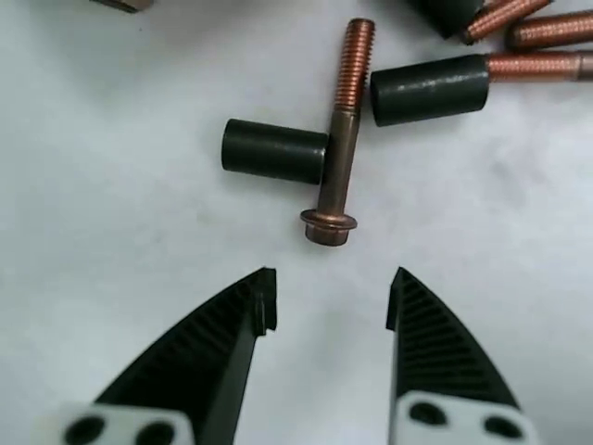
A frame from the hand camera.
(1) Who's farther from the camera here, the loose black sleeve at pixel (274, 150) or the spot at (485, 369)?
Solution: loose black sleeve at pixel (274, 150)
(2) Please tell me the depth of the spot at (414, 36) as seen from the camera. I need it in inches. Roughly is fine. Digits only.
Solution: 6
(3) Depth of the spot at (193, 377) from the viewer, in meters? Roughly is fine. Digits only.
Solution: 0.09
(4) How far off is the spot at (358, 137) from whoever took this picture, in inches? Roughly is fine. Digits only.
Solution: 6
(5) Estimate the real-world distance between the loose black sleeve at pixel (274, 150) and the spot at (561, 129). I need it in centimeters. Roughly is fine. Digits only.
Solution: 10
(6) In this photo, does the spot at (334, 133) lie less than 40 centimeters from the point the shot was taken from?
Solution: Yes
